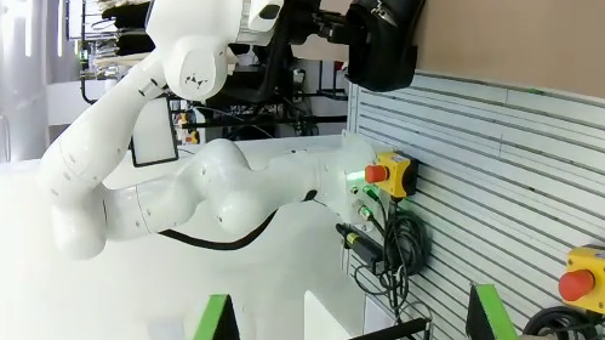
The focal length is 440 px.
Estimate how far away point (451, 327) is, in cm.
86.2
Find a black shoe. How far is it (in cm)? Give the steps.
Location: (391, 0)
Edge pixels: (355, 0), (421, 10)
Size in the image = sqrt((421 - 355)^2 + (10 - 0)^2) = 67 px
Actual size: about 10.0 cm
Depth = focal length * actual size / size in the image = 440 * 10.0 / 67 = 65.7 cm
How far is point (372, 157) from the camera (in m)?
1.022
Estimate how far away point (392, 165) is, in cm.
90.2
